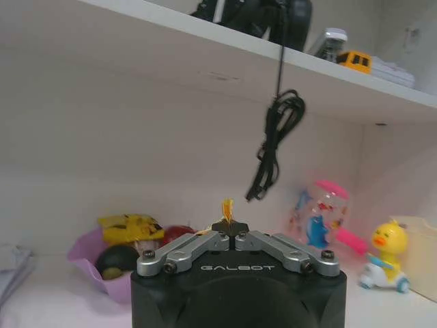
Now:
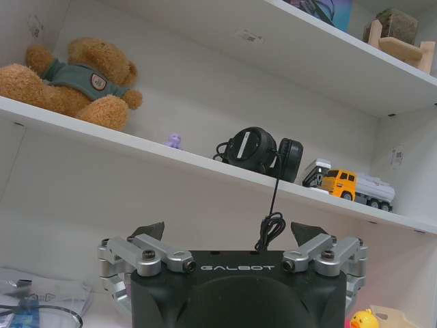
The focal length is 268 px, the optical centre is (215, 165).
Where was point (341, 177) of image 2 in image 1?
[353, 61]
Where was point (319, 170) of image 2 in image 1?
[329, 46]
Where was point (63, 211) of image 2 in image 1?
out of view
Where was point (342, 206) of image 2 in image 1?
[370, 87]
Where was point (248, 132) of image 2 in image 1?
out of view
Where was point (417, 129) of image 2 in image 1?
out of view
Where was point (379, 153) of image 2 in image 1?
[385, 38]
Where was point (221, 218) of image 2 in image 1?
[199, 137]
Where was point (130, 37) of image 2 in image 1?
out of view
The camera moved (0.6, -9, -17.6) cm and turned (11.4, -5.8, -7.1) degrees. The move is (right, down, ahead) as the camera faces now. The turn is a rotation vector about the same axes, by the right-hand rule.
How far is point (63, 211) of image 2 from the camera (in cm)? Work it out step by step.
Same point in image 1: out of view, so can't triangulate
Depth: about 60.3 cm
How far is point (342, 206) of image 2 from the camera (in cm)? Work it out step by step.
Same point in image 1: (370, 87)
Lens distortion: small
With the camera's turn undone = (370, 87) rotated by (-11.4, 5.8, 7.1) degrees = (409, 161)
Shift in x = 409 - 342 = 67 px
Pixels from centre = 409 - 215 = 194 px
Depth = (focal length * move right - pixels from centre * move ahead) / shift = (268 * 0.6 - 194 * (-17.6)) / 67 = (160.8 - (-3414.4)) / 67 = 3575.2 / 67 = 53.4 cm
